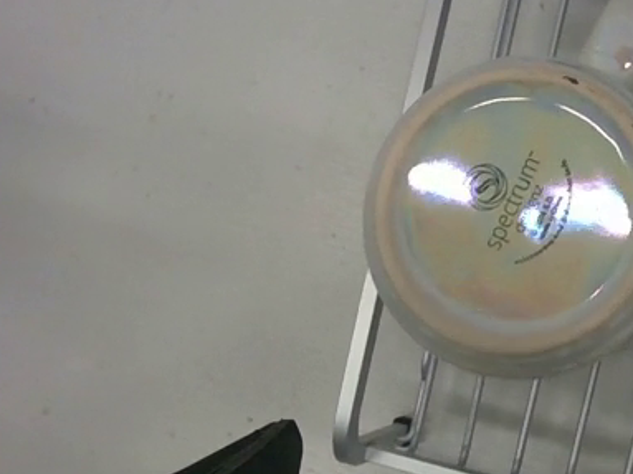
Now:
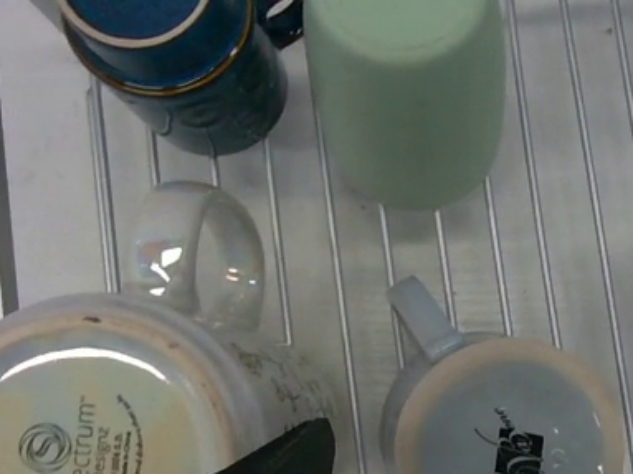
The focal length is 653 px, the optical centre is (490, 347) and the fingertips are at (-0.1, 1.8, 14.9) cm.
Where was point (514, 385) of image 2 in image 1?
out of view
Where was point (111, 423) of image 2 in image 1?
[548, 184]
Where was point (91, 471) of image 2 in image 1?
[516, 221]
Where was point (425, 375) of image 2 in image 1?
out of view
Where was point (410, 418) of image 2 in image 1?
out of view
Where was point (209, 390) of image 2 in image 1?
out of view
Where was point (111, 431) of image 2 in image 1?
[545, 191]
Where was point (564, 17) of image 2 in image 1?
out of view
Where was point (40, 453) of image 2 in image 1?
[479, 190]
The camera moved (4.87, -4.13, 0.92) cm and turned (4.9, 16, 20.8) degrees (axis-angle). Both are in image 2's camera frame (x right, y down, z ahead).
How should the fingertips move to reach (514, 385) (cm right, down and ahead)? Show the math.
In image 1: out of view, so can't triangulate
Depth ≈ 18.8 cm
Right of the camera = (x − centre x) × depth / focal length = (514 − 490) × 18.8 / 653 = 0.7 cm
Down from the camera = (y − centre y) × depth / focal length = (385 − 347) × 18.8 / 653 = 1.1 cm
From the fingertips = (right, down, depth) − fingertips = (0.7, 1.1, 18.8) − (-0.1, 1.8, 14.9) = (0.8, -0.7, 3.9) cm
Would the fingertips close on that exact spot? no
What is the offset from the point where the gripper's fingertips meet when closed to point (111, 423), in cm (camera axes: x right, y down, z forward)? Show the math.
In image 1: (548, 184)
Lens distortion: small
With the camera's turn undone = (548, 184) rotated by (-4.9, -16, -20.8) degrees = (316, 261)
Parallax in x = 316 − 111 = 205 px
Pixels from centre = 316 − 490 = -174 px
Depth = (focal length × move right − pixels from centre × move ahead) / parallax = (653 × 4.87 − (-174) × 0.92) / 205 = (3180.11 − (-160.08)) / 205 = 3340.19 / 205 = 16.3 cm
Right of the camera = (x − centre x) × depth / focal length = (111 − 490) × 16.3 / 653 = -9.5 cm
Down from the camera = (y − centre y) × depth / focal length = (423 − 347) × 16.3 / 653 = 1.9 cm
From the fingertips = (right, down, depth) − fingertips = (-9.5, 1.9, 16.3) − (-0.1, 1.8, 14.9) = (-9.4, 0.1, 1.4) cm
Would the fingertips close on that exact spot? no
